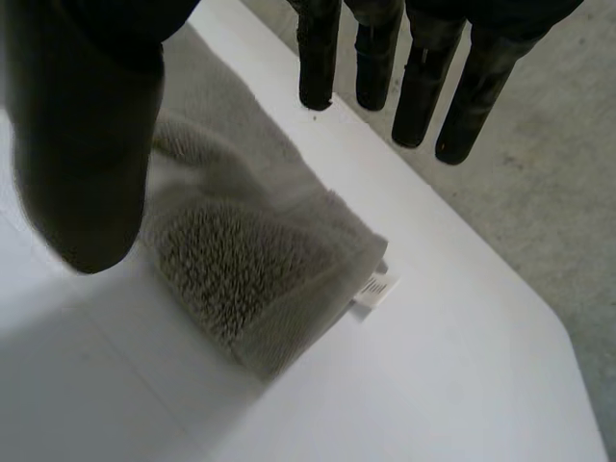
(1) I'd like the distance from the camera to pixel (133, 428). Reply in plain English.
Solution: That's 5.0 inches.
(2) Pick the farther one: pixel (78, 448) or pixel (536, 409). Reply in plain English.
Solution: pixel (536, 409)
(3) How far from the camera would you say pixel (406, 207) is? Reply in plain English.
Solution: Estimated at 18.1 inches.
